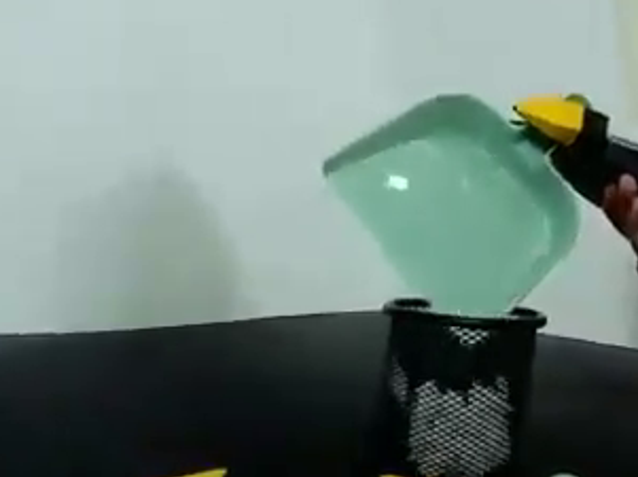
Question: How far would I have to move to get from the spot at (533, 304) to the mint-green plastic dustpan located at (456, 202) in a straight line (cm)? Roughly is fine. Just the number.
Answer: 55

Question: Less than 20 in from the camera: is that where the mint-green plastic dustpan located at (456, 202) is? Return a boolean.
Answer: True

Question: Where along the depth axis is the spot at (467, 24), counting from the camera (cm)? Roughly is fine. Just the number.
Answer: 83

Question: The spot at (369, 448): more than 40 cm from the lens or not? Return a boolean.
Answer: False

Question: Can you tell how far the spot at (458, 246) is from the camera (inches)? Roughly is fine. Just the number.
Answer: 11

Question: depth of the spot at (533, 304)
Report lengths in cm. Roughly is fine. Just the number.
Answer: 73

